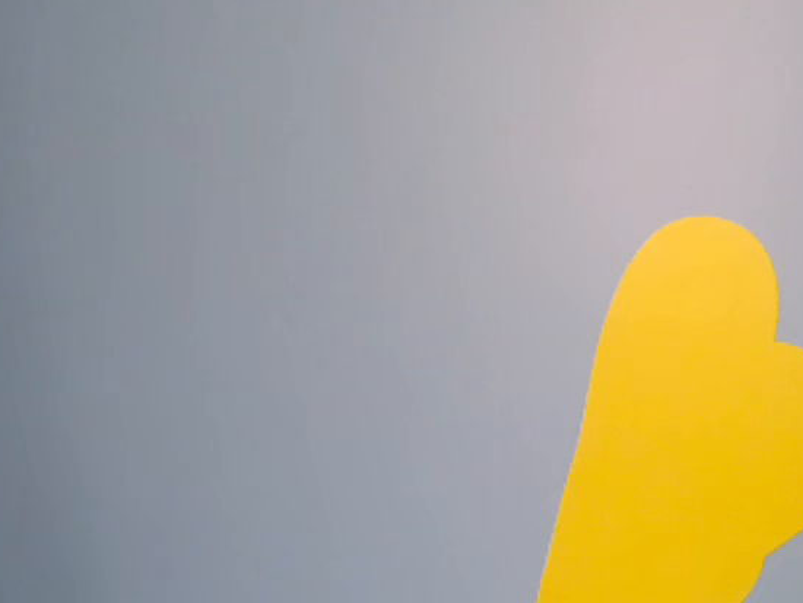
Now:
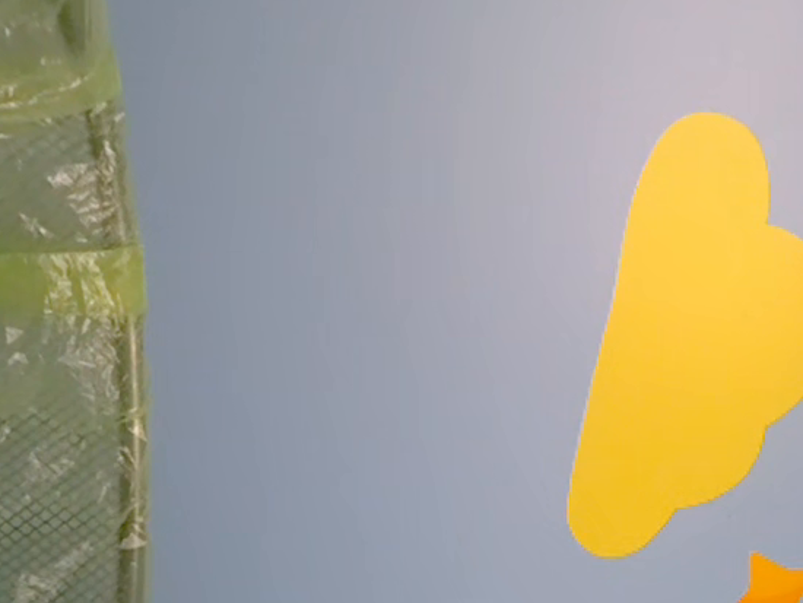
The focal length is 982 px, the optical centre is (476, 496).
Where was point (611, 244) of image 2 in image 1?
[577, 372]
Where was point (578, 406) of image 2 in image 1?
[540, 547]
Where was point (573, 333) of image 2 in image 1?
[531, 471]
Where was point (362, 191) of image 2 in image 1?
[252, 327]
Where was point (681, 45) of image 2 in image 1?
[667, 137]
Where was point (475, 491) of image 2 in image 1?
out of view
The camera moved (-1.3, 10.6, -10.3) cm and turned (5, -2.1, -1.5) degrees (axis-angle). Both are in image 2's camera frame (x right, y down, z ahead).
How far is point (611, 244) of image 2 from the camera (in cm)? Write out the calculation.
Same point in image 1: (577, 372)
Lens distortion: small, but non-square pixels can throw off triangulation
Depth ≈ 48.6 cm
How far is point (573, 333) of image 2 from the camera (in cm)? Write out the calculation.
Same point in image 1: (531, 471)
Lens distortion: small, but non-square pixels can throw off triangulation
Depth ≈ 51.2 cm
